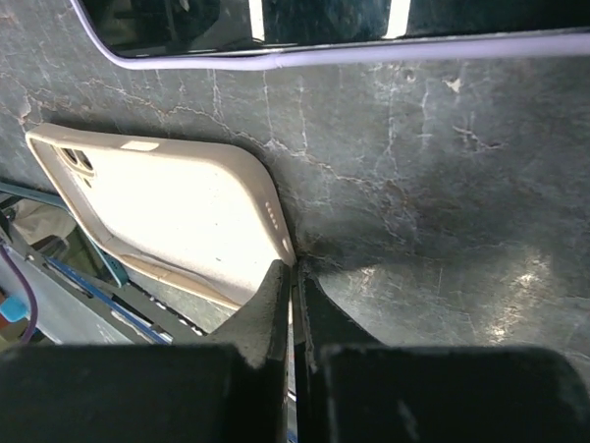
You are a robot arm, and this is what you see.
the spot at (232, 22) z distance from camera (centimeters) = 9
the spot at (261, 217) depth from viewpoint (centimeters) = 13
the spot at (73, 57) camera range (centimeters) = 16
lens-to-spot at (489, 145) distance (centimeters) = 8
